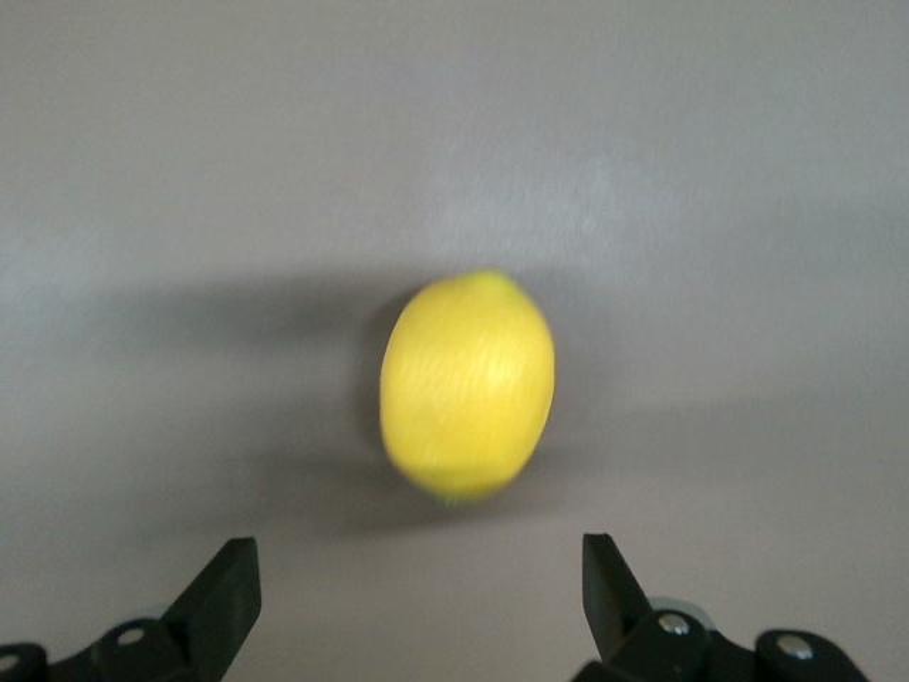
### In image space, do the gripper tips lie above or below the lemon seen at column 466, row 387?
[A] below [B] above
A

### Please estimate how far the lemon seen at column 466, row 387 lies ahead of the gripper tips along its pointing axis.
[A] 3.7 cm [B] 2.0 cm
B

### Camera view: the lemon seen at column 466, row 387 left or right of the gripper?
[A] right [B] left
A

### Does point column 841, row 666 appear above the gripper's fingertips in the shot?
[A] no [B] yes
A

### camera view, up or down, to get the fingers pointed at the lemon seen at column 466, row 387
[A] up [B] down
A

